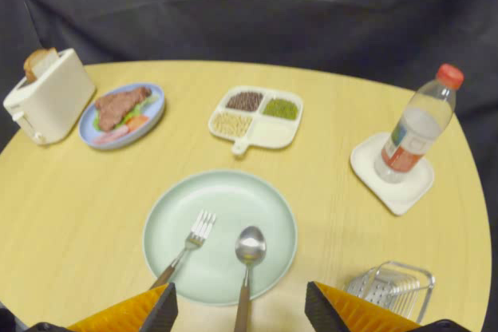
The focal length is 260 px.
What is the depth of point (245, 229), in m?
0.331
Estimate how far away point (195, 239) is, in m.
0.326
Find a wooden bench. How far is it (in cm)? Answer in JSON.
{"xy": [49, 232], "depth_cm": 32.8}
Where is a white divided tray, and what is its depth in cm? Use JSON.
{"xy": [283, 136], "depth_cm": 43.6}
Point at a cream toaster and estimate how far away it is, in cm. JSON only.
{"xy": [49, 98], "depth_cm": 37.1}
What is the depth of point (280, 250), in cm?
31.0
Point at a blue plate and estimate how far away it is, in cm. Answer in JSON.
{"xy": [154, 114], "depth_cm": 45.0}
